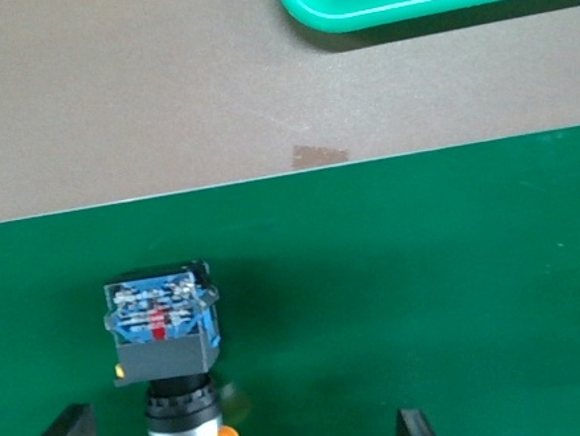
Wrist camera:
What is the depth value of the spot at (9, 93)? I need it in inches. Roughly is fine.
11 inches
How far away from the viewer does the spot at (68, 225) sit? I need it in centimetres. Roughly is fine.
21 centimetres
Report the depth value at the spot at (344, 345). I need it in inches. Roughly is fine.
8 inches
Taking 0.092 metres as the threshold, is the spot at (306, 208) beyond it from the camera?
yep
